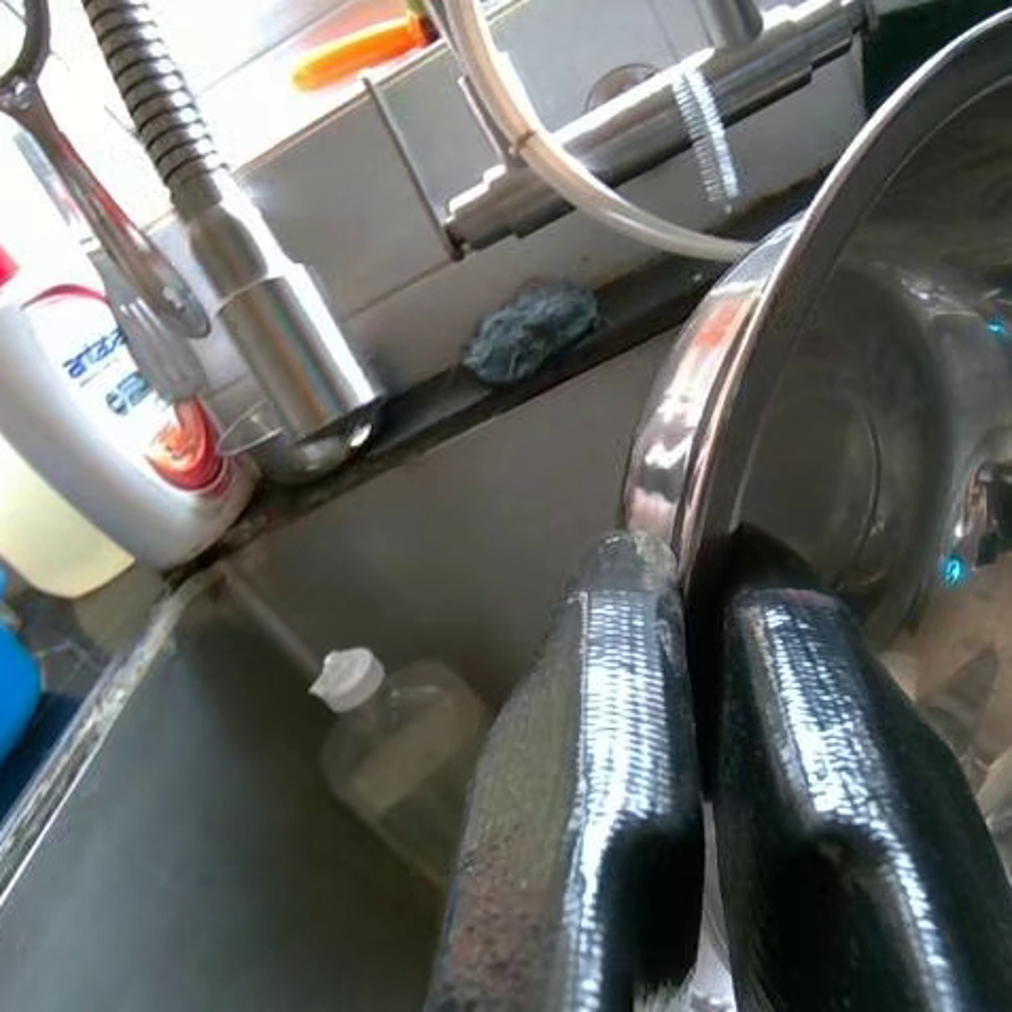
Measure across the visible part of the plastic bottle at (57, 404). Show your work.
True span ≈ 6.7 cm
Edge pixels: (13, 446), (126, 341)
Span in the image = √((126 − 13)² + (446 − 341)²) = 154 px
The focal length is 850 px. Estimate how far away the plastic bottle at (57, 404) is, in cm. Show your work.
Distance from the camera = focal length × true span / span in the image = 850 × 6.7 / 154 = 37.0 cm
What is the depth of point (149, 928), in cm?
30.0
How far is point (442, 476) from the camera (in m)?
0.397
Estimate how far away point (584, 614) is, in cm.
7.3
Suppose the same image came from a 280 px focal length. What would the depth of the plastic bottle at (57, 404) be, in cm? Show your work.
Distance from the camera = focal length × true span / span in the image = 280 × 6.7 / 154 = 12.2 cm
